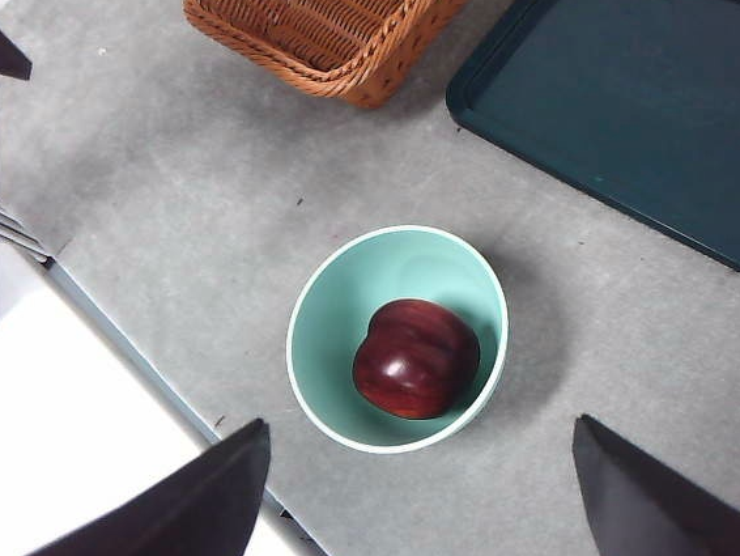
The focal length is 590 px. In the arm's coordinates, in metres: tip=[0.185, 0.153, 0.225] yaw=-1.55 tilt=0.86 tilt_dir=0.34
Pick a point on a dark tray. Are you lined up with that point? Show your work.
Dark tray: at (672, 101)
Where the gripper would land if it went straight down: (558, 515)
Gap right in the picture ≈ 0.089 m
Gap up in the picture ≈ 0.228 m
Picture right, in the arm's axes = (cos(yaw), sin(yaw)) = (cos(-1.55), sin(-1.55)) = (0.021, -1.000)
Picture up, in the arm's axes = (-sin(yaw), cos(yaw)) = (1.000, 0.021)
Move = gap right × picture right + gap up × picture up = 0.089 × (0.021, -1.000) + 0.228 × (1.000, 0.021) = (0.230, -0.084) m
New position = tip + move = (0.185, 0.153) + (0.230, -0.084) = (0.415, 0.069) m
Distance to move = √(0.230² + (-0.084)²) = 0.245 m
Lined up (within 0.02 m)? 0.245 ≥ 0.02, so no
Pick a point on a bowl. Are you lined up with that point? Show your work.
Bowl: at (320, 317)
Where the gripper would land if it went straight down: (558, 515)
Gap right in the picture ≈ -0.115 m
Gap up in the picture ≈ 0.101 m
Picture right, in the arm's axes = (cos(yaw), sin(yaw)) = (cos(-1.55), sin(-1.55)) = (0.021, -1.000)
Picture up, in the arm's axes = (-sin(yaw), cos(yaw)) = (1.000, 0.021)
Move = gap right × picture right + gap up × picture up = -0.115 × (0.021, -1.000) + 0.101 × (1.000, 0.021) = (0.099, 0.117) m
New position = tip + move = (0.185, 0.153) + (0.099, 0.117) = (0.284, 0.270) m
Distance to move = √(0.099² + 0.117²) = 0.153 m
Lined up (within 0.02 m)? 0.153 ≥ 0.02, so no
